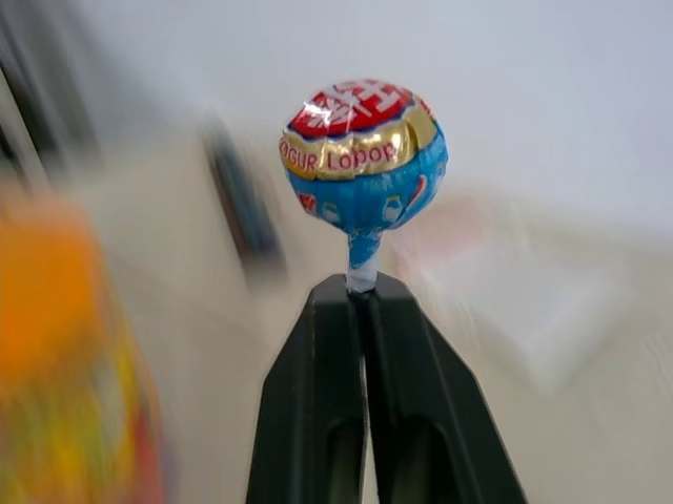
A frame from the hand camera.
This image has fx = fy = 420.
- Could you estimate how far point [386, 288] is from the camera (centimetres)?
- 8.6 centimetres
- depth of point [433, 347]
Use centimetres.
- 6.9 centimetres
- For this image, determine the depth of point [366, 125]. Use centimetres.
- 7.7 centimetres
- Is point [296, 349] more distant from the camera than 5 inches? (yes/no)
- No
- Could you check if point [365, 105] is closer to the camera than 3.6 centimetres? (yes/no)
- No
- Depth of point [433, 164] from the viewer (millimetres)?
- 80 millimetres
